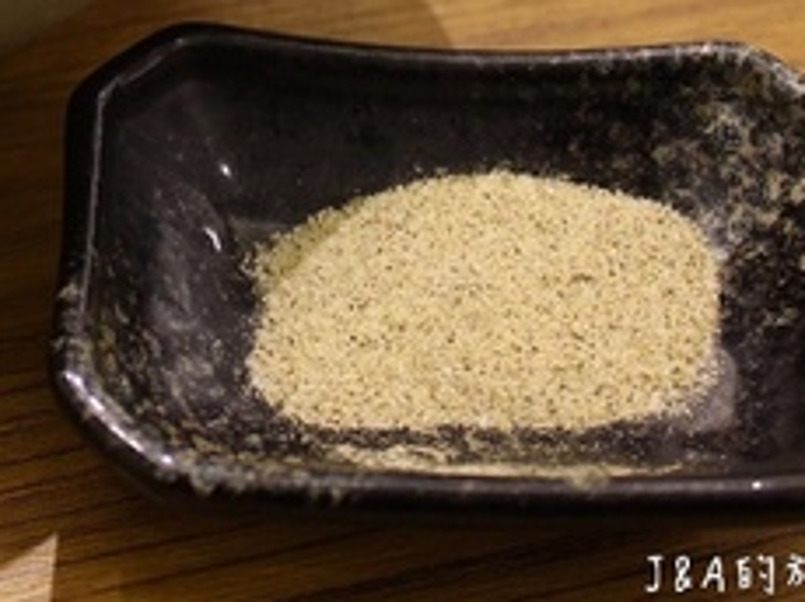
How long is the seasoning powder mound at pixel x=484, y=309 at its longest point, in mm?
I'd say 52 millimeters.

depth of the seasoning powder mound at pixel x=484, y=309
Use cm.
38.6 centimeters or so.

